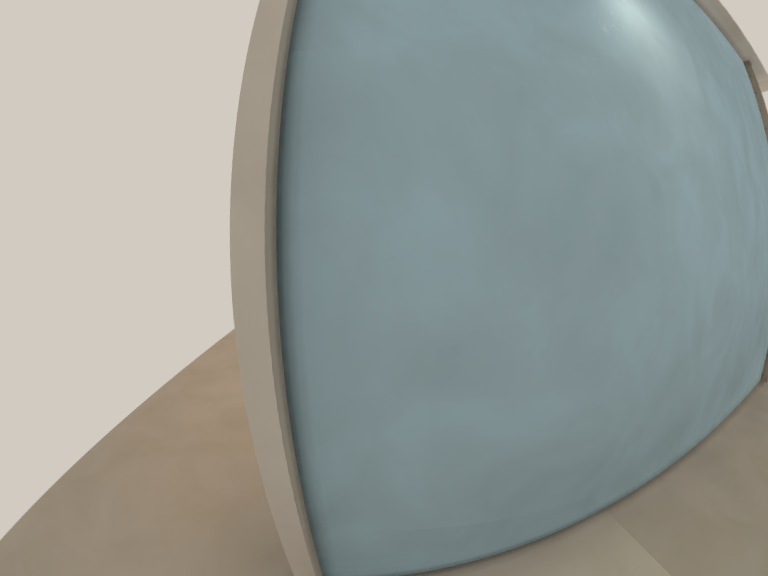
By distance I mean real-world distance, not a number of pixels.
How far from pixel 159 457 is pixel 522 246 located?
1.55 m

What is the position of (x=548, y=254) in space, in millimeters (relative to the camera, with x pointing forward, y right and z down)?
(519, 308, -63)

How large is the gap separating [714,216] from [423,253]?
3.770ft

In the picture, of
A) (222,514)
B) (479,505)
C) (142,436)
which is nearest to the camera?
(479,505)

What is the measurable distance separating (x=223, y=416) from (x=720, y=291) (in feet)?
7.79

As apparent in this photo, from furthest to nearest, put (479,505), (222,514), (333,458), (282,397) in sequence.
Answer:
(222,514) → (479,505) → (333,458) → (282,397)

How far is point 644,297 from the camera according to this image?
22.79 inches

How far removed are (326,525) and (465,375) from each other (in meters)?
0.45

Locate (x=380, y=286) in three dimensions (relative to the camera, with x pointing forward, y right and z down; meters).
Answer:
(0.481, -0.005, -0.002)

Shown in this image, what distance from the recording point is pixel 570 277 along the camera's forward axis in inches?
20.97

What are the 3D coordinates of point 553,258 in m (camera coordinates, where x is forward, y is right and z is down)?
(0.522, 0.321, -0.056)

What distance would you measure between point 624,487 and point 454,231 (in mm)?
1100

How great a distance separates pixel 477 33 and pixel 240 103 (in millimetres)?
473

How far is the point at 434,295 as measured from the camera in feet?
1.62

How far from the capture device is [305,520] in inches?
19.17

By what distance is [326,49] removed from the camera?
419 mm

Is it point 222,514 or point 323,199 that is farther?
point 222,514

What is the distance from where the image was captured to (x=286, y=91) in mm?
420

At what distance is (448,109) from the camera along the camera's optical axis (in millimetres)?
462

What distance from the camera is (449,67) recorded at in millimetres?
452

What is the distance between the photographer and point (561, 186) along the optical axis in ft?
1.67

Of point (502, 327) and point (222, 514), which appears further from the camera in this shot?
point (222, 514)

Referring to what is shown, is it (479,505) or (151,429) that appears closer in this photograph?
(479,505)
